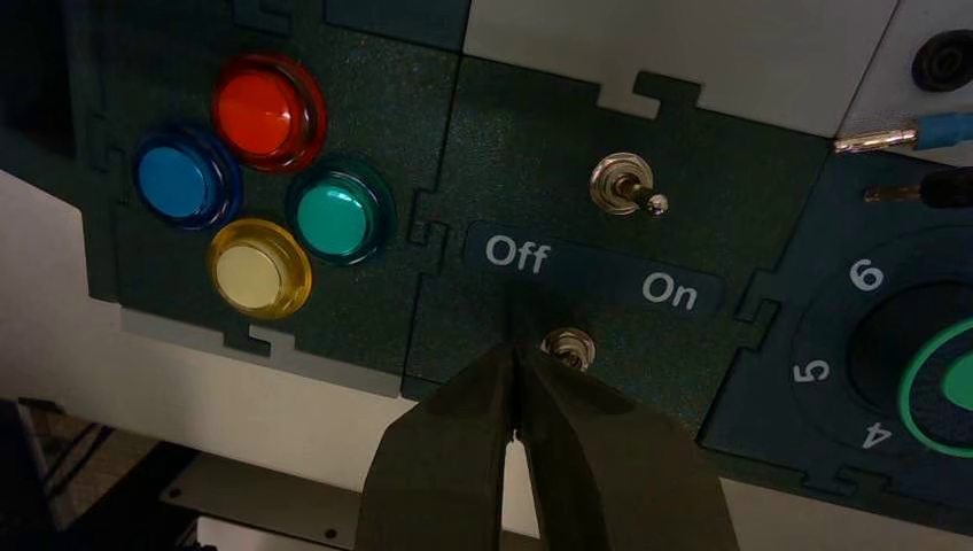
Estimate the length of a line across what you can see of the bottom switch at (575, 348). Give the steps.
Physical span ~ 1.6 cm
Opposite edges: (549, 332), (594, 360)
Span in pixels = sqrt((594 - 549)**2 + (360 - 332)**2) = 53 px
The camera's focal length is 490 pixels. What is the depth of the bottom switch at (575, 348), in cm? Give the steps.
Distance = focal length * physical span / span in pixels = 490 * 1.6 / 53 = 14.8 cm
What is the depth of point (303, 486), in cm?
45.5
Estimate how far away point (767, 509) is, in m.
0.265
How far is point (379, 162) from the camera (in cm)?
14.0
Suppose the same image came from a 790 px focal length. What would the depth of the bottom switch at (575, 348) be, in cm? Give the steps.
Distance = focal length * physical span / span in pixels = 790 * 1.6 / 53 = 23.8 cm
